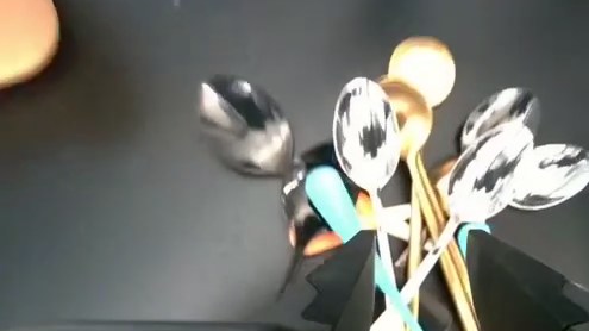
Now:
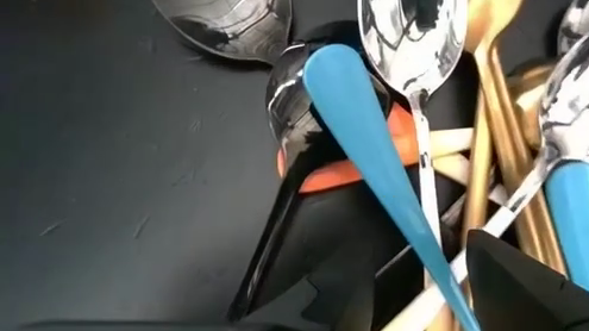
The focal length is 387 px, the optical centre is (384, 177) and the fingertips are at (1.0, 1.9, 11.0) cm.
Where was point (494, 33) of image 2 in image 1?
[417, 149]
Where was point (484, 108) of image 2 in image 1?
[415, 192]
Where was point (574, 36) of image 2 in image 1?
[464, 146]
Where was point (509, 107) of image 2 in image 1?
[430, 190]
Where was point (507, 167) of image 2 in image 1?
[432, 227]
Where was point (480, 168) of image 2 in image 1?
[415, 230]
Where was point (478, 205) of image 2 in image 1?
[416, 253]
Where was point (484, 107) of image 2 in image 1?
[415, 191]
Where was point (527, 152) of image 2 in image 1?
[443, 217]
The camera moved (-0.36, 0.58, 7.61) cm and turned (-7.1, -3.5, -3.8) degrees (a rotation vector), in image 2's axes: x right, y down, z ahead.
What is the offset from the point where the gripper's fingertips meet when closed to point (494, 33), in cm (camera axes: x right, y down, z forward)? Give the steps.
Match in image 1: (417, 149)
Lens distortion: small
With the camera's turn undone = (417, 149) rotated by (7.1, 3.5, 3.8) degrees = (445, 103)
Disparity in y = 103 − 33 = 70 px
Pixels from centre = 103 − 177 = -74 px
Depth = (focal length × move down − pixels from centre × move ahead) ÷ disparity = (387 × 0.58 − (-74) × 7.61) ÷ 70 = (224.46 − (-563.14)) ÷ 70 = 787.6 ÷ 70 = 11.3 cm
Right of the camera = (x − centre x) × depth ÷ focal length = (494 − 384) × 11.3 ÷ 387 = 3.2 cm
Down from the camera = (y − centre y) × depth ÷ focal length = (33 − 177) × 11.3 ÷ 387 = -4.2 cm
From the fingertips = (right, down, depth) − fingertips = (3.2, -4.2, 11.3) − (1.0, 1.9, 11.0) = (2.2, -6.1, 0.3) cm
Is that point where the fingertips would close? no
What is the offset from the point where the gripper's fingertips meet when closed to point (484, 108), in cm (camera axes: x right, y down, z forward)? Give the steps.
Match in image 1: (415, 192)
Lens distortion: small
With the camera's turn undone = (415, 192) rotated by (7.1, 3.5, 3.8) degrees = (440, 147)
Disparity in x = 440 − 484 = -44 px
Pixels from centre = 440 − 384 = 56 px
Depth = (focal length × move right − pixels from centre × move ahead) ÷ disparity = (387 × (-0.36) − 56 × 7.61) ÷ (-44) = (-139.32 − 426.16) ÷ (-44) = -565.48 ÷ (-44) = 12.9 cm
Right of the camera = (x − centre x) × depth ÷ focal length = (484 − 384) × 12.9 ÷ 387 = 3.3 cm
Down from the camera = (y − centre y) × depth ÷ focal length = (108 − 177) × 12.9 ÷ 387 = -2.3 cm
From the fingertips = (right, down, depth) − fingertips = (3.3, -2.3, 12.9) − (1.0, 1.9, 11.0) = (2.3, -4.2, 1.9) cm
Is that point where the fingertips would close? no
